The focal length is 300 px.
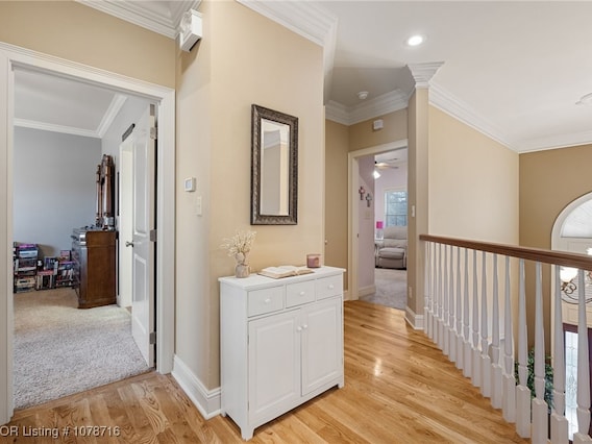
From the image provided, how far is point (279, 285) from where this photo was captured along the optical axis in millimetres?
1717

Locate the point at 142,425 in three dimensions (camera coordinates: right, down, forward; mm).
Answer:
(-861, 1140, 1659)

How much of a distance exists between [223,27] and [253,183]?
0.97m

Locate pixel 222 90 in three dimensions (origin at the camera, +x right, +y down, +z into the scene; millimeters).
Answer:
(-450, -805, 1817)

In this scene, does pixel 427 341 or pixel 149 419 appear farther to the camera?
pixel 427 341

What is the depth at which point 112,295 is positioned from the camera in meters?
3.89

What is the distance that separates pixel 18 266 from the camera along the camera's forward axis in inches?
177

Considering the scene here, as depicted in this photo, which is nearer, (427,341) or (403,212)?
(427,341)

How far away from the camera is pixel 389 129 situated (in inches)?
151

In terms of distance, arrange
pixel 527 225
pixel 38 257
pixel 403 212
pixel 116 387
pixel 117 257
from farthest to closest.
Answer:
pixel 403 212, pixel 527 225, pixel 38 257, pixel 117 257, pixel 116 387

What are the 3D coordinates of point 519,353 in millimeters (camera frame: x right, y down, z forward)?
(1231, 726, 1664)

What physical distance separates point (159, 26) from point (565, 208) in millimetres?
6642

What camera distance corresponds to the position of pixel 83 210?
523cm

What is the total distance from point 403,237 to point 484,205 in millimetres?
4019

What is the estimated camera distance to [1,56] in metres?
1.61

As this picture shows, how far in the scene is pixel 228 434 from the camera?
161 cm

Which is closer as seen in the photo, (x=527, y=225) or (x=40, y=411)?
(x=40, y=411)

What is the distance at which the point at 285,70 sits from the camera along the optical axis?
7.08 feet

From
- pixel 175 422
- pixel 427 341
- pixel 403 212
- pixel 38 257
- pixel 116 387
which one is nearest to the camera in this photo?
pixel 175 422

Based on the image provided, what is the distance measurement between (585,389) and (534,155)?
5.86 m

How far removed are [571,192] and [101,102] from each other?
758cm

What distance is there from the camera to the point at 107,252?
12.6ft

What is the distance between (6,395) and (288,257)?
178cm
